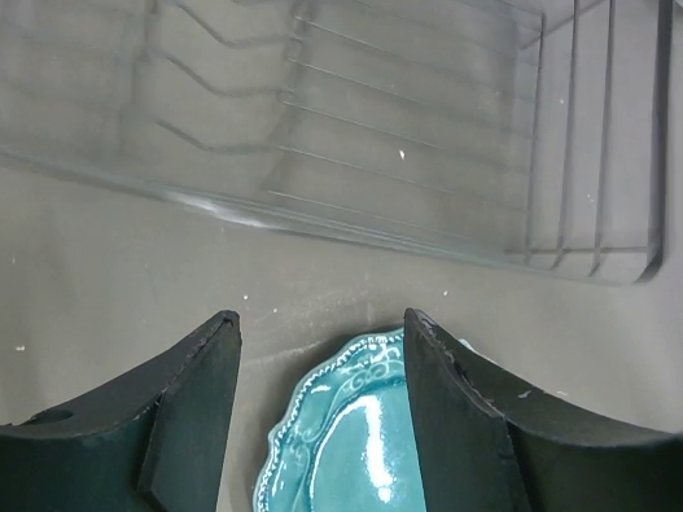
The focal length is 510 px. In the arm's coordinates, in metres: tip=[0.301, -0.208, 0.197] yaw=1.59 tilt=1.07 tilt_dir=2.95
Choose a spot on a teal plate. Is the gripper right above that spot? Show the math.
Teal plate: at (340, 499)
Spot straight below the gripper: (222, 332)
Offset right in the image: about 0.078 m
Offset up in the image: about -0.106 m
Image right, in the arm's axes = (cos(yaw), sin(yaw)) = (cos(1.59), sin(1.59)) = (-0.019, 1.000)
Image up, in the arm's axes = (-sin(yaw), cos(yaw)) = (-1.000, -0.019)
Move = offset right * image right + offset up * image up = 0.078 * (-0.019, 1.000) + (-0.106) * (-1.000, -0.019) = (0.105, 0.080) m
Goal = tip + move = (0.301, -0.208) + (0.105, 0.080) = (0.406, -0.128) m
Length of the move = sqrt(0.105^2 + 0.080^2) = 0.132 m
Lined up (within 0.02 m)? 0.132 >= 0.02, so no
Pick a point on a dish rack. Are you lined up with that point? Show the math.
Dish rack: at (458, 101)
Spot straight below the gripper: (222, 332)
Offset right in the image: about 0.176 m
Offset up in the image: about 0.179 m
Image right, in the arm's axes = (cos(yaw), sin(yaw)) = (cos(1.59), sin(1.59)) = (-0.019, 1.000)
Image up, in the arm's axes = (-sin(yaw), cos(yaw)) = (-1.000, -0.019)
Move = offset right * image right + offset up * image up = 0.176 * (-0.019, 1.000) + 0.179 * (-1.000, -0.019) = (-0.182, 0.173) m
Goal = tip + move = (0.301, -0.208) + (-0.182, 0.173) = (0.119, -0.035) m
Length of the move = sqrt((-0.182)^2 + 0.173^2) = 0.251 m
Lined up (within 0.02 m)? 0.251 >= 0.02, so no
